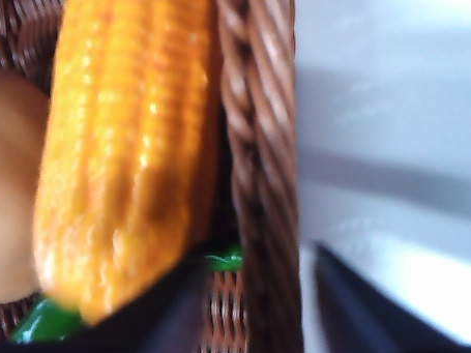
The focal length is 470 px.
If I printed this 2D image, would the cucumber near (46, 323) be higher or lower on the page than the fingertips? Lower.
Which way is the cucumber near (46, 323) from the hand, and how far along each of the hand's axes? 74 mm to the left, 35 mm down and 24 mm forward.
